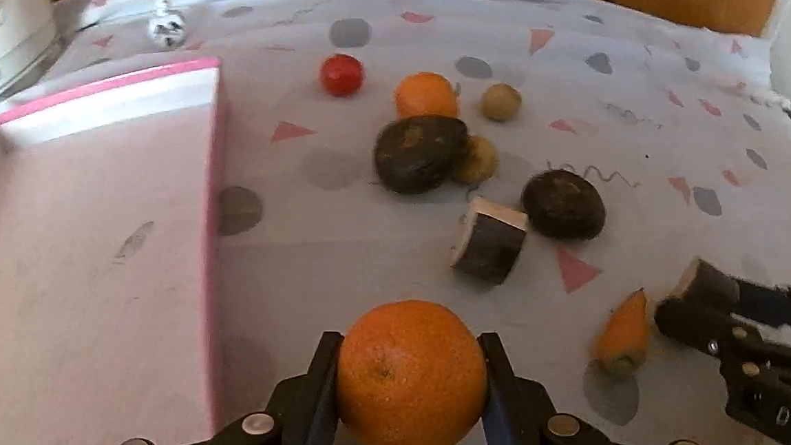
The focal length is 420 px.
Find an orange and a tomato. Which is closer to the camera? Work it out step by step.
Orange: at (409, 377), depth: about 9.2 cm
Tomato: at (341, 73), depth: about 24.8 cm
Depths: 9.2 < 24.8
Closer to the camera: orange
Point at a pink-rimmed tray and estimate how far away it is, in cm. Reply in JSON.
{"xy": [54, 318], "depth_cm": 13.3}
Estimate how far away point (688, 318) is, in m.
0.151
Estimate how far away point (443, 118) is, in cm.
20.5
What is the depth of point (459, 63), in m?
0.309
